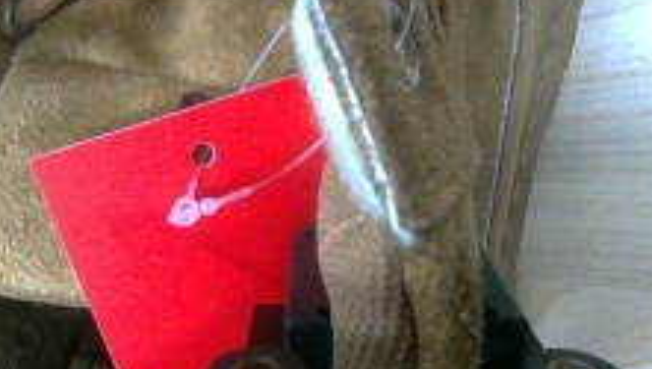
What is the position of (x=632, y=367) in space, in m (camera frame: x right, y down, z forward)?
(0.090, 0.053, 0.184)

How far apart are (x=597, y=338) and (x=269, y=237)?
4.99 inches

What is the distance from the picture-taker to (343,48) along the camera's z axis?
8.2cm

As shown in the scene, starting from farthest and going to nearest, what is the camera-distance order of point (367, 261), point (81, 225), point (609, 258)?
point (609, 258) → point (81, 225) → point (367, 261)

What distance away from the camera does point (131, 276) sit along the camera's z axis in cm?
10.1

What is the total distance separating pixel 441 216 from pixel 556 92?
13.6 centimetres

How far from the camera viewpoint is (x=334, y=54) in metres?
0.081

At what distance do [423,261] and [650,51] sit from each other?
0.151 metres

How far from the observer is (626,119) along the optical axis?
0.632 feet

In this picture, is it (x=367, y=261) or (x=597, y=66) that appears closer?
(x=367, y=261)

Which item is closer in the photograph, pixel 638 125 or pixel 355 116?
pixel 355 116

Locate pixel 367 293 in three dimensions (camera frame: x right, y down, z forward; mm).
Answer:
(5, 13, 77)

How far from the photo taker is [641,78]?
0.193 meters

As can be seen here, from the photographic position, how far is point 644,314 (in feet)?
0.606

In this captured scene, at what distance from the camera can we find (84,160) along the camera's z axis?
10.3 cm

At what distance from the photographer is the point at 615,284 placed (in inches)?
7.42

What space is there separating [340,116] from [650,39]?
0.150 meters

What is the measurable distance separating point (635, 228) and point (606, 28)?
61 millimetres

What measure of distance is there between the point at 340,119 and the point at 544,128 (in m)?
0.136

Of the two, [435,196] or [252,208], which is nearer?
[435,196]

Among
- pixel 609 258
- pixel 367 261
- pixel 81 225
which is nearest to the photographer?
pixel 367 261

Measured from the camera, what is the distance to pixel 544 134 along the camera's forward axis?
0.200 m

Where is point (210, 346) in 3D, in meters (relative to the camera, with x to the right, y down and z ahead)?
(-0.019, 0.026, 0.102)
